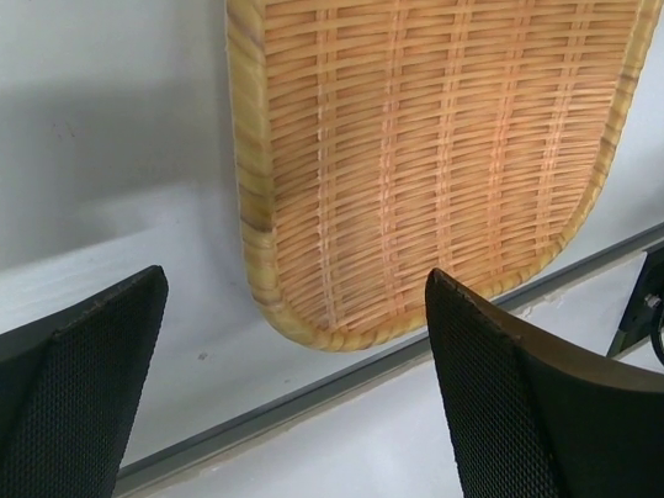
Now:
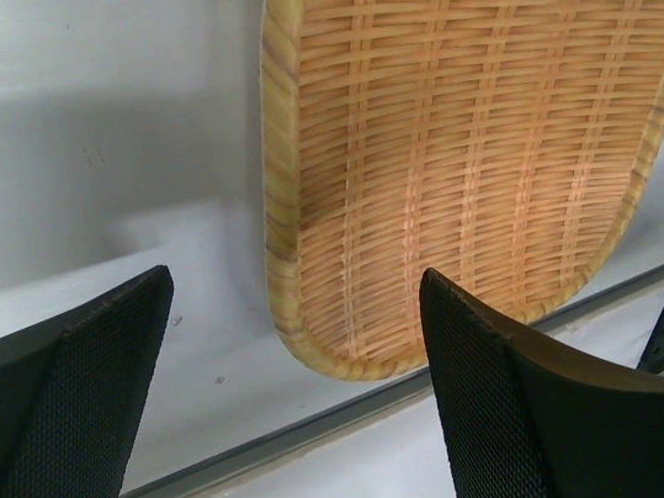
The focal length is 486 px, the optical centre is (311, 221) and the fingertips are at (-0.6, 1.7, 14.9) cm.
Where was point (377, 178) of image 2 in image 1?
[350, 149]
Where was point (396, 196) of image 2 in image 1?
[369, 167]
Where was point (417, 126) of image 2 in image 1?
[388, 96]
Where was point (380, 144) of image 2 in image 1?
[351, 115]
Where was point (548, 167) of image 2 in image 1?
[520, 136]
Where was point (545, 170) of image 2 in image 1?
[517, 140]
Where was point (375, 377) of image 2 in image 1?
[355, 347]
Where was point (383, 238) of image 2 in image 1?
[359, 209]
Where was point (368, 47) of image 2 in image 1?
[335, 16]
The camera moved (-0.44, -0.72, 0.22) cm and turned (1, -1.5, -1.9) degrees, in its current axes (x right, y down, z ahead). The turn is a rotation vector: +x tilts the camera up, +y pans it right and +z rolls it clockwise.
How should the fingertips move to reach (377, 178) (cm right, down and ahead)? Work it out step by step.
In image 1: (350, 149)
Lens distortion: small
With the camera's turn undone = (350, 149) rotated by (-1, 1.5, 1.9) degrees = (365, 159)
Parallax in y = 159 - 178 = -19 px
Pixels from centre = 159 - 221 = -62 px
Depth = (focal length * move down - pixels from centre * move ahead) / parallax = (486 * (-0.72) - (-62) * 0.22) / (-19) = (-349.92 - (-13.64)) / (-19) = -336.28 / (-19) = 17.7 cm
Right of the camera = (x - centre x) * depth / focal length = (377 - 311) * 17.7 / 486 = 2.4 cm
Down from the camera = (y - centre y) * depth / focal length = (178 - 221) * 17.7 / 486 = -1.6 cm
Offset = (right, down, depth) - fingertips = (2.4, -1.6, 17.7) - (-0.6, 1.7, 14.9) = (3.0, -3.3, 2.8) cm
If I closed now, would that point be between the fingertips? no
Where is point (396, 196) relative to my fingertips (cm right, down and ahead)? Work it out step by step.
In image 1: (369, 167)
Lens distortion: small
With the camera's turn undone = (369, 167) rotated by (-1, 1.5, 1.9) degrees = (383, 178)
Parallax in y = 178 - 196 = -18 px
Pixels from centre = 178 - 221 = -43 px
Depth = (focal length * move down - pixels from centre * move ahead) / parallax = (486 * (-0.72) - (-43) * 0.22) / (-18) = (-349.92 - (-9.46)) / (-18) = -340.46 / (-18) = 18.9 cm
Right of the camera = (x - centre x) * depth / focal length = (396 - 311) * 18.9 / 486 = 3.3 cm
Down from the camera = (y - centre y) * depth / focal length = (196 - 221) * 18.9 / 486 = -1.0 cm
Offset = (right, down, depth) - fingertips = (3.3, -1.0, 18.9) - (-0.6, 1.7, 14.9) = (3.9, -2.7, 4.0) cm
If I closed now, would that point be between the fingertips? no
